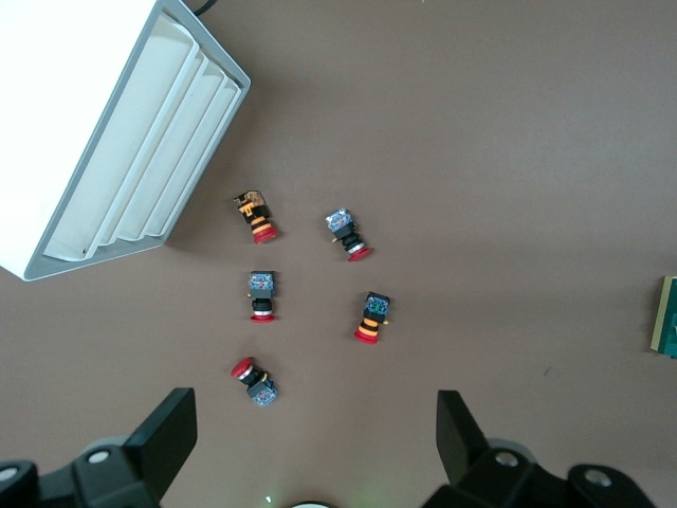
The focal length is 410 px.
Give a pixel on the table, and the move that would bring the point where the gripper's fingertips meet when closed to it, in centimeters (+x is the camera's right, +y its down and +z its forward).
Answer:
(314, 418), offset (-3.5, 20.8, 52.6)

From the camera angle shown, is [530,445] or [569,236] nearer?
[569,236]

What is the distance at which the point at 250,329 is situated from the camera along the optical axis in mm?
668

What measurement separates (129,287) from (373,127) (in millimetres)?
464

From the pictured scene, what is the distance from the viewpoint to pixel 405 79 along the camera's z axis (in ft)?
1.977

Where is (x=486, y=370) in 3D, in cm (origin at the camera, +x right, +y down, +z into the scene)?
(23.7, 18.4, 67.0)

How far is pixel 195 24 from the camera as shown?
389 mm

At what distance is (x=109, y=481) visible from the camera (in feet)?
0.319

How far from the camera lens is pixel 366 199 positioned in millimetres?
631

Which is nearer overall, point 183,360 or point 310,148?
point 310,148

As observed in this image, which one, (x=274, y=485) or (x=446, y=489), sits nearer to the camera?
(x=446, y=489)

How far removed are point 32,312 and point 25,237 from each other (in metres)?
0.409

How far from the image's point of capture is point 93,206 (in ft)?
1.333

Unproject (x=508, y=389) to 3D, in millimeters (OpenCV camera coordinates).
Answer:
(275, 217, 675)

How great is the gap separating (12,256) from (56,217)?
55 millimetres

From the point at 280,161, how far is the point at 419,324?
1.103 feet

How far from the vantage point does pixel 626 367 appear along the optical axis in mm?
666

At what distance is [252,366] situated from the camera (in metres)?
0.670
